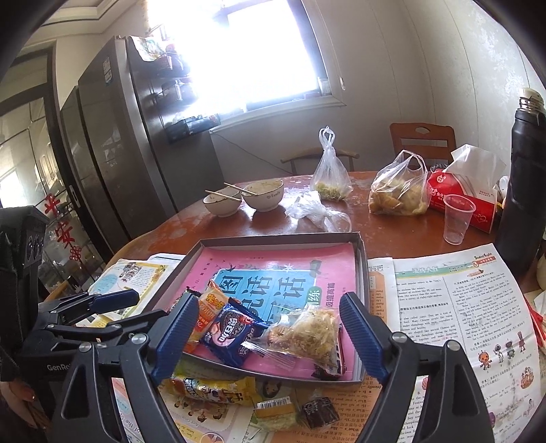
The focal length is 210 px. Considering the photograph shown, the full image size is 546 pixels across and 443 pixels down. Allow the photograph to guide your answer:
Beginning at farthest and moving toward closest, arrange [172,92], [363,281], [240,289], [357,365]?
1. [172,92]
2. [240,289]
3. [363,281]
4. [357,365]

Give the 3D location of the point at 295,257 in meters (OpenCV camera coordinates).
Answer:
(0.041, 0.032, 0.352)

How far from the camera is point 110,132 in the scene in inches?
31.75

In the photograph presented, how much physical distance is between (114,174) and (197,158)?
0.54m

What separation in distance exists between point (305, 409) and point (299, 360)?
53 millimetres

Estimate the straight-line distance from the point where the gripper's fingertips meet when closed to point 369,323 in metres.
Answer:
0.06

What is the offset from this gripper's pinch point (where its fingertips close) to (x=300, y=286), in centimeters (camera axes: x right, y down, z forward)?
(4.2, 3.3, 16.7)

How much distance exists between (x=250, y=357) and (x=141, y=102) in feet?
3.84

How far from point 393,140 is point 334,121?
38.4 centimetres

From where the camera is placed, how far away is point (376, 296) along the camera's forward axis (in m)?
0.25

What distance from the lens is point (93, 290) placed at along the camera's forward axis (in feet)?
1.33

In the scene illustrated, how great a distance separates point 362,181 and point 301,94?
36.59 inches

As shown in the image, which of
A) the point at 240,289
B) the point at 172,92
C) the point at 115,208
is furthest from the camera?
the point at 115,208

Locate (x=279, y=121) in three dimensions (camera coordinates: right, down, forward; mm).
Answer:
(57, -759, 1206)

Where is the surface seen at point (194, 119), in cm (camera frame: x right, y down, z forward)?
(-41.6, -64.9, 95.3)

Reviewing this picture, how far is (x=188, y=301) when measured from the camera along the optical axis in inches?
4.02

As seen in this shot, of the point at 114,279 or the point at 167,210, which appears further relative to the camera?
the point at 167,210

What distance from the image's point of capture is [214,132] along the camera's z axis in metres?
1.32

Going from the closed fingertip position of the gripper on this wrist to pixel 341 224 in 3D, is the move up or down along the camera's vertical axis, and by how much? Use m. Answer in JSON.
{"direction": "up", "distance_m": 0.062}

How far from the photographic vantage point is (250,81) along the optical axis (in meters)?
1.14

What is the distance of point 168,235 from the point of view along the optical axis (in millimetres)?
598

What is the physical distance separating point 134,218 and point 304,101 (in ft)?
4.11

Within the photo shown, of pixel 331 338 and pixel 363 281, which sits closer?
pixel 331 338

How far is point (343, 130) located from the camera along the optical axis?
1133 mm

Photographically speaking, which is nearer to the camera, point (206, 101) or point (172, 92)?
point (172, 92)

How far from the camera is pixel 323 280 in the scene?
29.1 centimetres

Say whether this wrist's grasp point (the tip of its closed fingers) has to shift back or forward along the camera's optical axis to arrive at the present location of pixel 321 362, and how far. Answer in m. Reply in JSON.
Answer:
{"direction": "forward", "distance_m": 0.029}
